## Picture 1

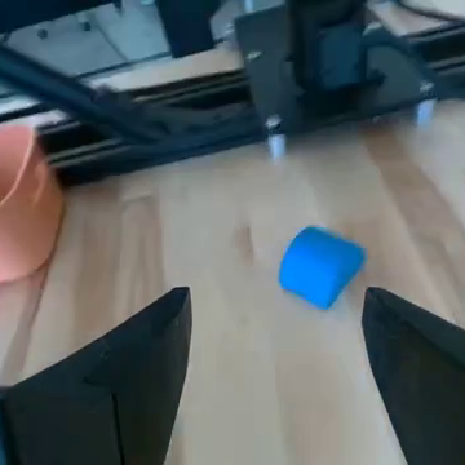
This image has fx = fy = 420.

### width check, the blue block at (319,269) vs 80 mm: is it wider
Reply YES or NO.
NO.

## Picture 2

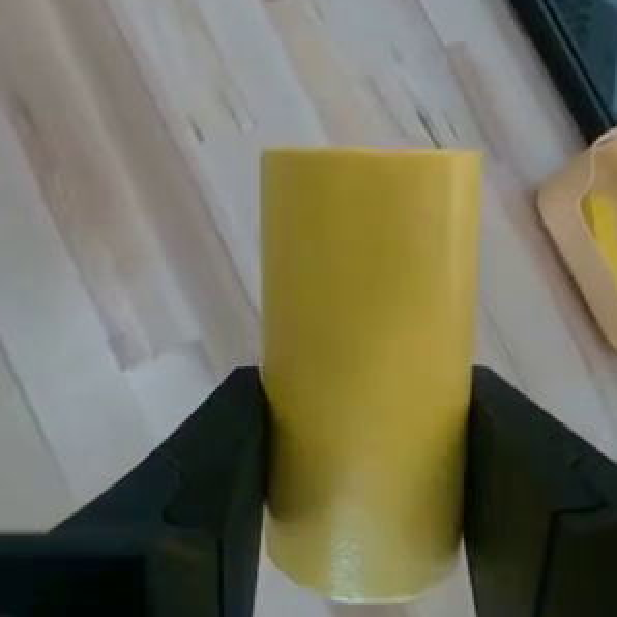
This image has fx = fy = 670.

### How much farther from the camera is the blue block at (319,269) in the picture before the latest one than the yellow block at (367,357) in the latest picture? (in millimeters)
127 mm.

